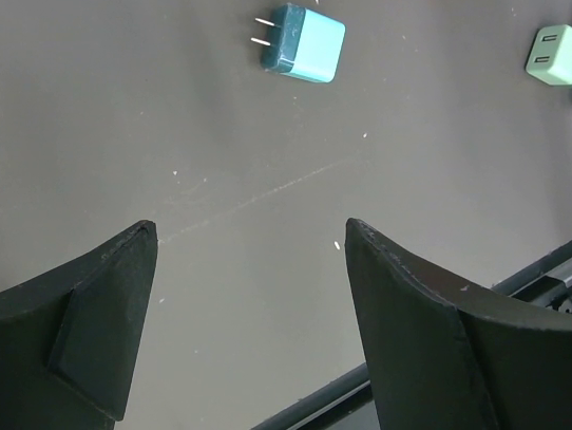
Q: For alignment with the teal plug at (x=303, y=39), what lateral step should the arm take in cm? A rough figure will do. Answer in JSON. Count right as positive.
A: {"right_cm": 3}
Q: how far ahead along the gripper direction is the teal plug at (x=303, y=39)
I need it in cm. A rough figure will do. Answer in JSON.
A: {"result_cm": 15}
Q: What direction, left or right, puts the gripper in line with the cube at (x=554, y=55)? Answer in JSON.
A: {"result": "right"}
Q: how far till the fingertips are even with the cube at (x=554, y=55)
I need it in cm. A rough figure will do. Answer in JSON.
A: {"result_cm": 21}
